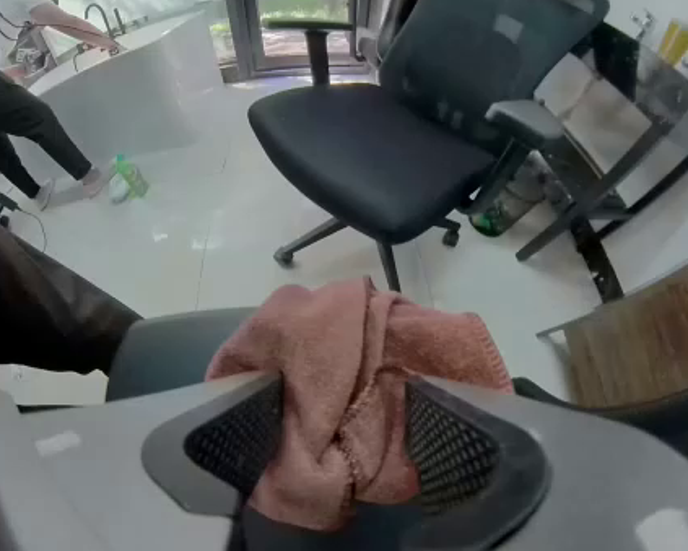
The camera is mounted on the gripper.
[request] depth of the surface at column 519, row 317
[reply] 792 millimeters
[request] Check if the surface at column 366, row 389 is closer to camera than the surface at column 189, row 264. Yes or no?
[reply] yes
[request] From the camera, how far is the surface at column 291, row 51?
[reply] 1314 millimeters
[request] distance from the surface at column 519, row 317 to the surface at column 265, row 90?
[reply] 1873 millimeters
